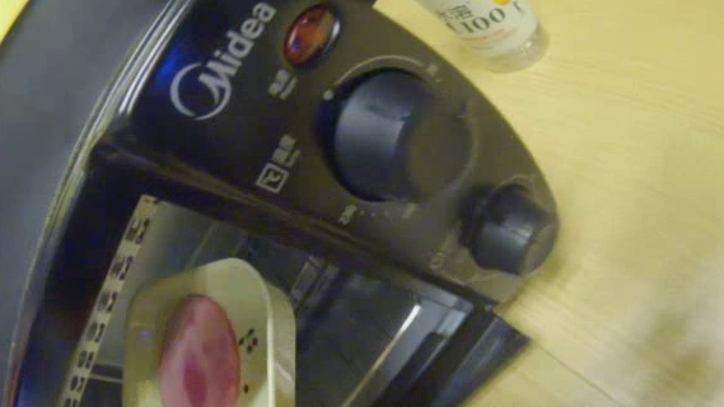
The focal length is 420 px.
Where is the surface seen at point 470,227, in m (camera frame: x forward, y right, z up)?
(0.141, 0.038, -0.008)

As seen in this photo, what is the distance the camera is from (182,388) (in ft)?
0.564

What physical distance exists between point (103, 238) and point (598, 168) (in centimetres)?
23.5

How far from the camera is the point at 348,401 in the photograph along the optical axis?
18.2cm

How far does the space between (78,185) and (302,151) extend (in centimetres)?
5.1

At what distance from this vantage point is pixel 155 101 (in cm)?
7.0

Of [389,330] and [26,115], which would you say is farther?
[26,115]

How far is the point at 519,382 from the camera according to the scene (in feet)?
0.591

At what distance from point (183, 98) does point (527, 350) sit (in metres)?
0.198

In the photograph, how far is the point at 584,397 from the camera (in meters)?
0.155

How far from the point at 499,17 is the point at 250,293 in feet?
0.758

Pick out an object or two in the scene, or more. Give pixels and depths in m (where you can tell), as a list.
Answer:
- wooden table (701,210)
- round pink food slice (199,369): 0.170 m

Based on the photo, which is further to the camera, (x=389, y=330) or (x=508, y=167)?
(x=389, y=330)

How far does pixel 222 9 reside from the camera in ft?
0.233

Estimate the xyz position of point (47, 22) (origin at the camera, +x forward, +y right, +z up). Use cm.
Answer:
(31.9, -33.0, 25.6)

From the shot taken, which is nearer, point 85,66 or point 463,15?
point 463,15

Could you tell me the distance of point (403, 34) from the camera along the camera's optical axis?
98mm

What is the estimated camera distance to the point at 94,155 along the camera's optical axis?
2.76 inches
